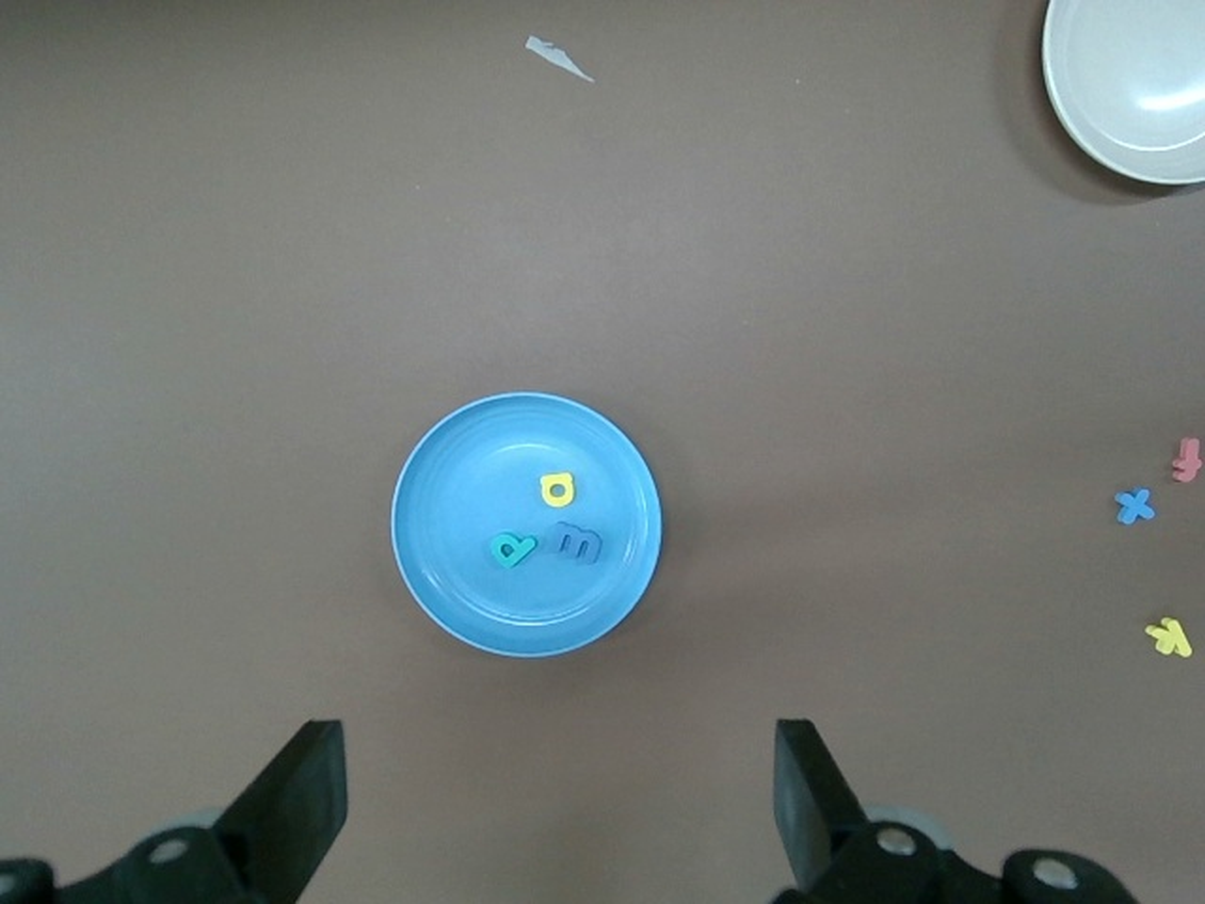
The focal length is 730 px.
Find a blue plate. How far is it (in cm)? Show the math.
Pixel: (524, 500)
Opposite edges: (392, 525), (659, 525)
Size in the image = 659 − 392 = 267 px
Real size ≈ 19.6 cm
Depth = focal length × real size ÷ size in the image = 730 × 19.6 ÷ 267 = 53.6 cm
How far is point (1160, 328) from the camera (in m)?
0.543
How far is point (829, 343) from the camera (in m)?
0.543
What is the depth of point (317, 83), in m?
0.519
